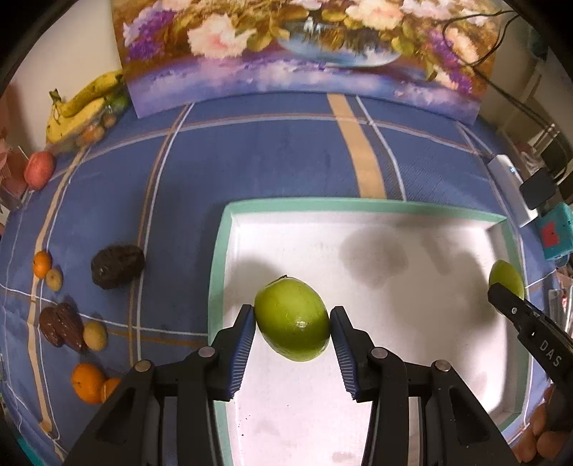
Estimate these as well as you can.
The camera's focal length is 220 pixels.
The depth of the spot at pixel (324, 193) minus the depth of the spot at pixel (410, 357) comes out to 41 mm.
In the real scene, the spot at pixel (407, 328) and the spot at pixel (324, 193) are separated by 130 mm, point to point.
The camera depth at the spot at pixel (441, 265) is 165 mm.
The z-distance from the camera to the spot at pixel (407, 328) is 147 mm.
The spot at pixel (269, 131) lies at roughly 211 mm from the camera.
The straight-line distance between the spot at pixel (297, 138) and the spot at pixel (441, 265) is 187 mm.
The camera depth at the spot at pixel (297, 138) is 205 mm.
